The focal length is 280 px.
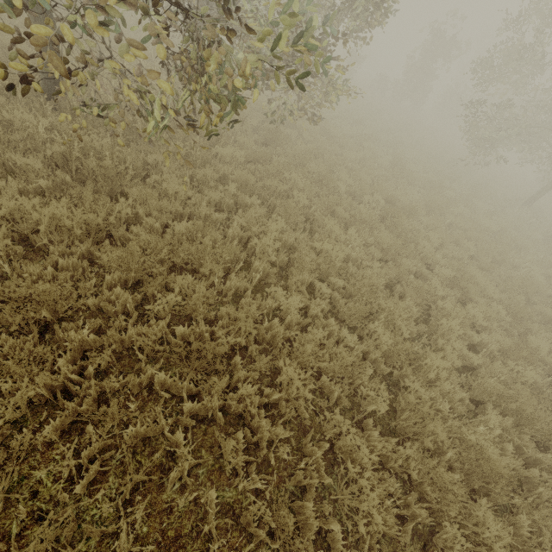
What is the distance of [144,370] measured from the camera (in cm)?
331

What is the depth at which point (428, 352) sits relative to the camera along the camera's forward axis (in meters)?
4.84

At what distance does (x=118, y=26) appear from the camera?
3.11 meters

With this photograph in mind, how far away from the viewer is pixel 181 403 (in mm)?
3369

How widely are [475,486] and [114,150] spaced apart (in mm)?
7766

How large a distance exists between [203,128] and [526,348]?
780cm

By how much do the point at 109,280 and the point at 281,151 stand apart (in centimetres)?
712

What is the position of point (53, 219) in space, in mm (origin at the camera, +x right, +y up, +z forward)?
(-3439, 875, 4273)

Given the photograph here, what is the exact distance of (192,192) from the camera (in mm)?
6012

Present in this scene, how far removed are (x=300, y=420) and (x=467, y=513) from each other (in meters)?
2.31

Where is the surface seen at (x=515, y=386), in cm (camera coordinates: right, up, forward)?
(424, -196, 489)

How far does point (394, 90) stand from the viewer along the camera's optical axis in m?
25.4

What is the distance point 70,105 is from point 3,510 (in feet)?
22.5

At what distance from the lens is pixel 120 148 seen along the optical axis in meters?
5.04

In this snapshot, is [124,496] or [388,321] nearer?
[124,496]

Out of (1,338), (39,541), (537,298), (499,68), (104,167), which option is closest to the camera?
(39,541)

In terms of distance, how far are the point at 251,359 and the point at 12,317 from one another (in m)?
2.95

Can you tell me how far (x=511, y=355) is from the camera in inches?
227

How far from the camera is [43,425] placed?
2803mm

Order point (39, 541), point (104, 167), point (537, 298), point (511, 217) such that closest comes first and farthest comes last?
1. point (39, 541)
2. point (104, 167)
3. point (537, 298)
4. point (511, 217)

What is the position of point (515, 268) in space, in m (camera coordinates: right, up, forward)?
(8.31, 0.25, 9.59)

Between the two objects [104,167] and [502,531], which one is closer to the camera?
[502,531]

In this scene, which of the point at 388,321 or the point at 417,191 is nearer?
the point at 388,321
